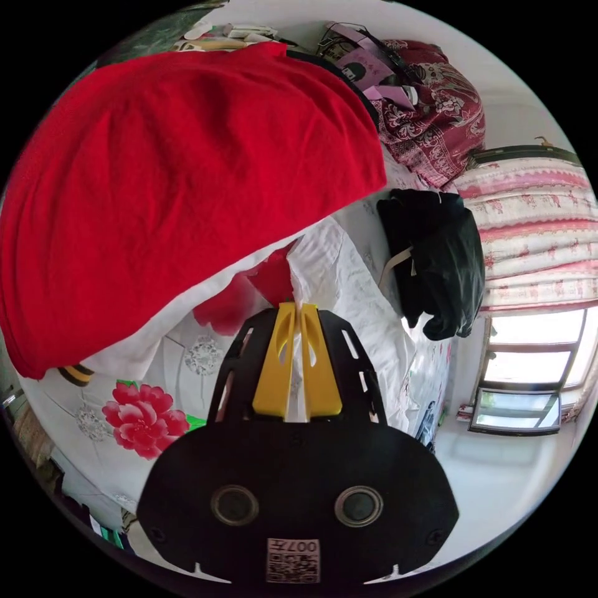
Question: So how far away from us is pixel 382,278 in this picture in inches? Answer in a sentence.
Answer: The camera's distance to pixel 382,278 comes out to 15.8 in.

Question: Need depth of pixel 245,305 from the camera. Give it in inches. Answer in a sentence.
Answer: In camera coordinates, pixel 245,305 has a depth of 7.8 in.

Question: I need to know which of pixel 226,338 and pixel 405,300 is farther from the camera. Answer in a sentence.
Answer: As for pixel 226,338 and pixel 405,300, the farther away is pixel 405,300.

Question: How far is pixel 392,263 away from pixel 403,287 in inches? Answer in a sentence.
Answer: Measured in 3D, the distance from pixel 392,263 to pixel 403,287 is 3.4 in.

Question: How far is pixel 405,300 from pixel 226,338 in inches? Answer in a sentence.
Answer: The real-world distance between pixel 405,300 and pixel 226,338 is approximately 18.8 in.

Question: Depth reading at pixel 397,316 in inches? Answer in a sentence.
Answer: Pixel 397,316 appears at a camera distance of 16.7 in.

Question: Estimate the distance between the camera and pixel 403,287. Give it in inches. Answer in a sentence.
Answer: Seen from the camera, pixel 403,287 lies at a depth of 17.6 in.

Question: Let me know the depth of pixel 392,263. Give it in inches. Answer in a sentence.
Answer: Pixel 392,263 is at a depth of 16.3 in.

